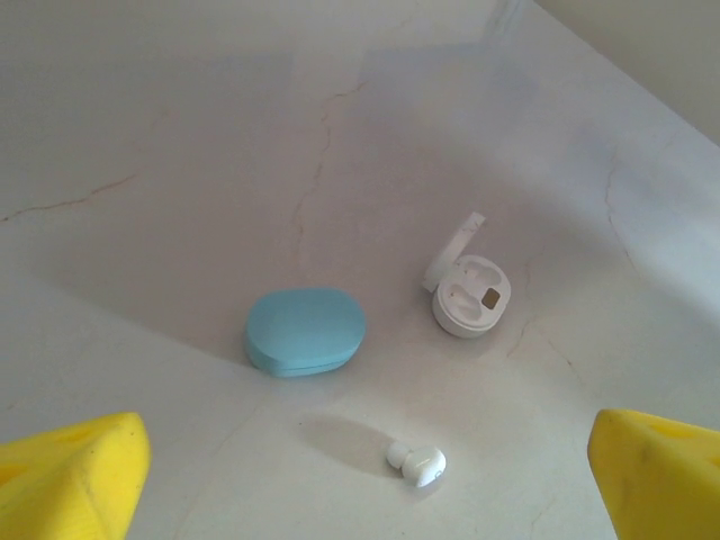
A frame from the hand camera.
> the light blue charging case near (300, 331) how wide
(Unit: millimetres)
~58 mm
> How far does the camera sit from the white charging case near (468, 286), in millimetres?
~266 mm
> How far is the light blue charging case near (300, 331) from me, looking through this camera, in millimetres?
~210 mm
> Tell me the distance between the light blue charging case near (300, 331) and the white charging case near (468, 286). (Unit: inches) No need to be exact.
~4 in
